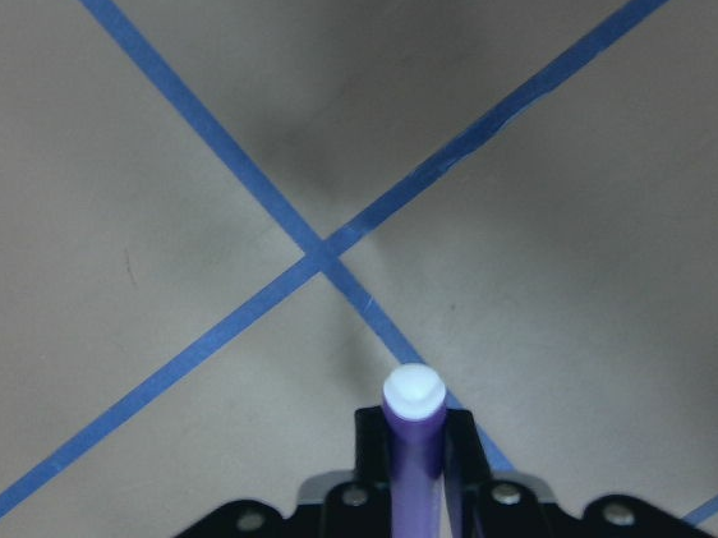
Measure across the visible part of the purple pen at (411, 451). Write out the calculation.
Actual span ≈ 1.1 cm
Edge pixels: (391, 451), (442, 451)
Span in the image = 442 − 391 = 51 px
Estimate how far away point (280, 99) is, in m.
0.25
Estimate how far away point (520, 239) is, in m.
0.27
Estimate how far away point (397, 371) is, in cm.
15.3
